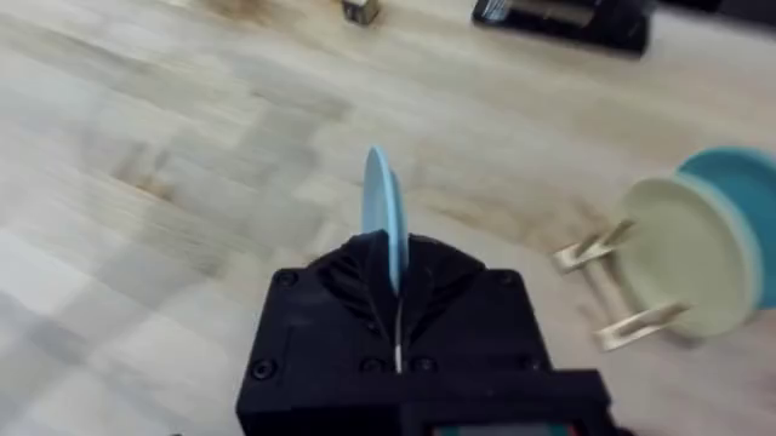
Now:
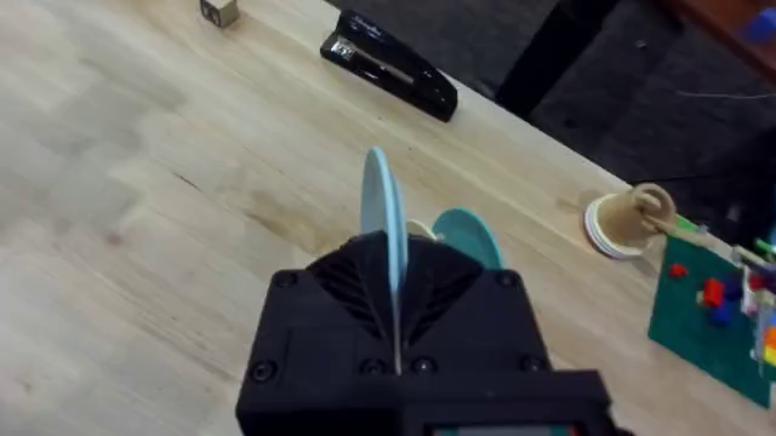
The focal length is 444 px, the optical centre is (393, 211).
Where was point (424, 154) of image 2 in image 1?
[622, 103]
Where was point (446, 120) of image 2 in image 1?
[639, 56]
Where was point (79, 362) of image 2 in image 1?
hidden
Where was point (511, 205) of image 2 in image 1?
[757, 141]
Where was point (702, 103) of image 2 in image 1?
out of view
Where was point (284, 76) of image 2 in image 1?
[439, 58]
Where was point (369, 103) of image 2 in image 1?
[539, 62]
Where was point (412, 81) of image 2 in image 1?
[590, 20]
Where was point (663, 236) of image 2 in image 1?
out of view
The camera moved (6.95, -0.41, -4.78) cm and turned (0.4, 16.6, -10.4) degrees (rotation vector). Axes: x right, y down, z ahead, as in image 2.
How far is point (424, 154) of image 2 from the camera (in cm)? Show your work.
In image 1: (622, 103)
Lens distortion: small
Without the rotation = (622, 103) rotated by (-0.4, -16.6, 10.4) degrees = (490, 145)
Shift in x = 490 − 424 = 66 px
Pixels from centre = 490 − 393 = 97 px
Depth = (focal length × move right − pixels from centre × move ahead) / shift = (444 × 6.95 − 97 × (-4.78)) / 66 = (3085.8 − (-463.66)) / 66 = 3549.46 / 66 = 53.8 cm
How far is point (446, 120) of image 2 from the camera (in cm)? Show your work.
In image 1: (639, 56)
Lens distortion: small
Without the rotation = (639, 56) rotated by (-0.4, -16.6, 10.4) degrees = (511, 107)
Shift in x = 511 − 446 = 65 px
Pixels from centre = 511 − 393 = 118 px
Depth = (focal length × move right − pixels from centre × move ahead) / shift = (444 × 6.95 − 118 × (-4.78)) / 65 = (3085.8 − (-564.04)) / 65 = 3649.84 / 65 = 56.2 cm
